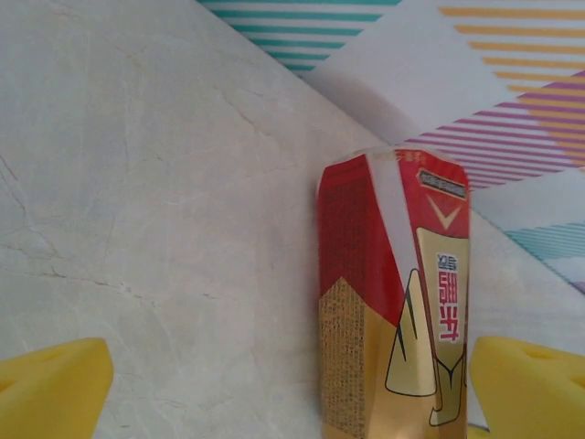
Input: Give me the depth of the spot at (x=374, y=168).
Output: Roughly 16.0 cm from the viewpoint.
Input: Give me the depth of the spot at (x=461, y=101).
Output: Roughly 20.6 cm from the viewpoint.
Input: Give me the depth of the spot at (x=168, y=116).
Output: Roughly 16.2 cm from the viewpoint.
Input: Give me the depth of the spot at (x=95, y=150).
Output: Roughly 14.3 cm from the viewpoint.
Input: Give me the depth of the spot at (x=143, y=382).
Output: Roughly 14.1 cm from the viewpoint.
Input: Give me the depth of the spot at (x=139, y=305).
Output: Roughly 14.4 cm from the viewpoint.
